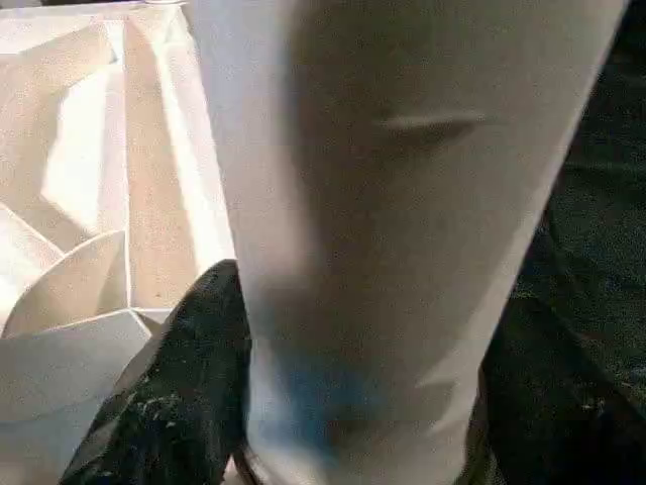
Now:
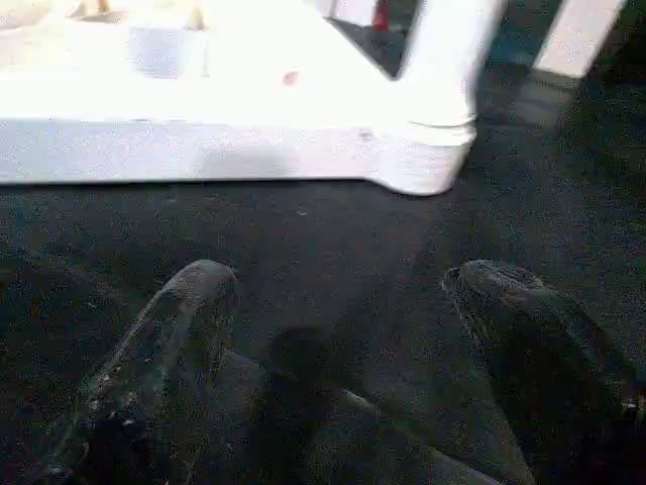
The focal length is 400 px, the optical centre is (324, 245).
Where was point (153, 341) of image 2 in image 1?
on the gripper
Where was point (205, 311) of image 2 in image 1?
on the gripper
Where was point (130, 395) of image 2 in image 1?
on the gripper
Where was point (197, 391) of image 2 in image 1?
on the gripper
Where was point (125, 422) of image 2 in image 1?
on the gripper
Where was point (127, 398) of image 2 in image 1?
on the gripper
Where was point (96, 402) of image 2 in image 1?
on the gripper
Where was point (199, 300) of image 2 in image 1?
on the gripper
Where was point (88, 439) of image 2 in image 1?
on the gripper
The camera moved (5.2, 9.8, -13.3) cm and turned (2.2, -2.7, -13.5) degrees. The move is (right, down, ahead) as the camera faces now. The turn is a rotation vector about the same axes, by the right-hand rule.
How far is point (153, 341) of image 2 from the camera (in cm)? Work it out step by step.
Same point in image 1: it moves with the camera, so can't triangulate
Depth by eye ≈ 7.1 cm
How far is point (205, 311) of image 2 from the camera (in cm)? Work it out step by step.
Same point in image 1: it moves with the camera, so can't triangulate
Depth by eye ≈ 8.3 cm
